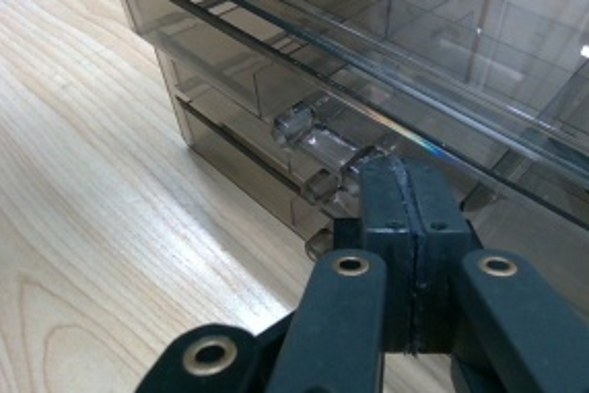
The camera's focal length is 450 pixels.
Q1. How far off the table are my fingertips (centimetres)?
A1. The tips are 8.2 cm up.

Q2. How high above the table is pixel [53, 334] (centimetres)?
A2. Its height is 0.0 cm.

